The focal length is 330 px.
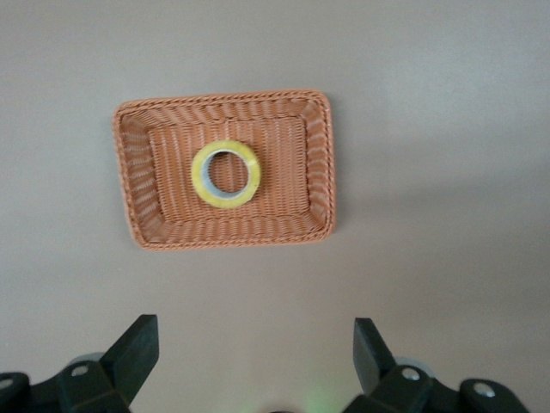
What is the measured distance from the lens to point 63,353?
2.206ft

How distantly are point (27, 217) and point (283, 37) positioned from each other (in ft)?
1.85

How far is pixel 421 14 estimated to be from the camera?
543mm

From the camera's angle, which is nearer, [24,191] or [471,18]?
[471,18]

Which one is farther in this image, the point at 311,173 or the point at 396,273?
the point at 396,273

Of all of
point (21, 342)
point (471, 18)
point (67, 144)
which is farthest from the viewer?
point (21, 342)

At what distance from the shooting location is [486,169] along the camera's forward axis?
594 mm

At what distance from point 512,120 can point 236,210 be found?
0.51 m

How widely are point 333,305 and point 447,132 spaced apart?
1.247 feet

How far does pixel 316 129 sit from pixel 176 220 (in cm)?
30.0

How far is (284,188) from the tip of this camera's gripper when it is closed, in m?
0.45

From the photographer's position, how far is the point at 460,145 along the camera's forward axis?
1.922ft

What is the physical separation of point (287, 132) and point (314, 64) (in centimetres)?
12.2

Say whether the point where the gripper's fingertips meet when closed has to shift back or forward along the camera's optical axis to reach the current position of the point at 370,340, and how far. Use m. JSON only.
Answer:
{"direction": "back", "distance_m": 0.037}

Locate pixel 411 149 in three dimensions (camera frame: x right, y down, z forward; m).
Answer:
(0.236, -0.108, 0.587)

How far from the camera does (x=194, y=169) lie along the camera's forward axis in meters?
0.54

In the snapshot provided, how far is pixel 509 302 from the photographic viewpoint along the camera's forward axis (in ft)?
2.12

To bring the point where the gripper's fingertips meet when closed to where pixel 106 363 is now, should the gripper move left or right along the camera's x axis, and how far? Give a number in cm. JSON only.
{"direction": "left", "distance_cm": 4.9}

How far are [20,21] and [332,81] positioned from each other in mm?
525

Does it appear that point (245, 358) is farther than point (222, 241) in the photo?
Yes

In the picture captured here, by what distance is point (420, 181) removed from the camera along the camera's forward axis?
1.964 ft

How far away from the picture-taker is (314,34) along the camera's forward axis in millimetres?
550

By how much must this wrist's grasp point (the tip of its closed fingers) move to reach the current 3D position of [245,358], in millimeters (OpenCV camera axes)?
(-55, 238, 509)

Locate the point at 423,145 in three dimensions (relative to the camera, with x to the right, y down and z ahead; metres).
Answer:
(0.257, -0.114, 0.586)

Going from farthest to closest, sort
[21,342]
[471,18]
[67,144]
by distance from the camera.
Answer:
[21,342] → [67,144] → [471,18]

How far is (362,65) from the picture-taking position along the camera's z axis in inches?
22.02

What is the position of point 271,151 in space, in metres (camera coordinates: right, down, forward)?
(-0.010, -0.102, 0.586)
